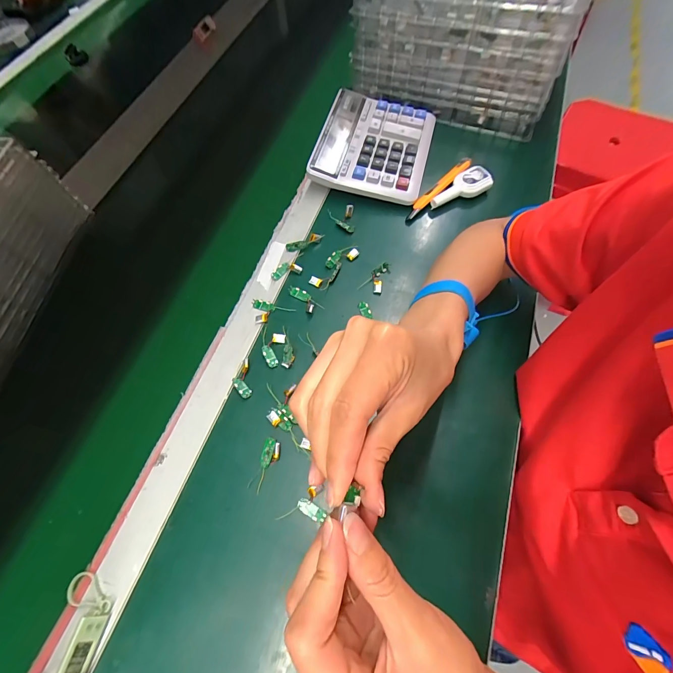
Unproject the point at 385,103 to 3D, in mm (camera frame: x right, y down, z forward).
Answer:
(73, -352, 523)

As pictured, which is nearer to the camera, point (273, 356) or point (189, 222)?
point (273, 356)

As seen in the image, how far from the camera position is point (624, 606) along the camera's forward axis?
227 millimetres

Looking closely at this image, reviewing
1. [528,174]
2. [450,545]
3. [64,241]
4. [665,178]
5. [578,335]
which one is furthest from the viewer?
[528,174]

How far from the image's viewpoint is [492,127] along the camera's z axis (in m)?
0.533

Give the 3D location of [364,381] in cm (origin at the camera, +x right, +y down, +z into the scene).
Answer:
(1.4, 2.2, 16.9)

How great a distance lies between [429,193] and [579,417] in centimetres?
33.2

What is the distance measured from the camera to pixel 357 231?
18.49 inches

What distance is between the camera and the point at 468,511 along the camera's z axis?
32.6 cm

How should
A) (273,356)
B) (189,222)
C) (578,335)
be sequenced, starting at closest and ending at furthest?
(578,335) → (273,356) → (189,222)

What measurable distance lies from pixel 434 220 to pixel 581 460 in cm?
33.2

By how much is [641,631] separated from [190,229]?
1399 mm

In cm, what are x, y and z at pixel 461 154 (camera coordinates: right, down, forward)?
(19.8, -28.8, 54.9)

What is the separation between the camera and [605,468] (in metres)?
0.263

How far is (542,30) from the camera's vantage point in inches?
16.93

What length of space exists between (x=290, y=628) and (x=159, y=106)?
1.165 metres

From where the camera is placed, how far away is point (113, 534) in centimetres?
33.4

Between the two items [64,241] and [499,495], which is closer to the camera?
[499,495]

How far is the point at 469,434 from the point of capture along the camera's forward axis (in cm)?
35.2

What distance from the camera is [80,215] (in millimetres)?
500

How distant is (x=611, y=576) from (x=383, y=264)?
0.349m

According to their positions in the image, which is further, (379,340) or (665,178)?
(665,178)
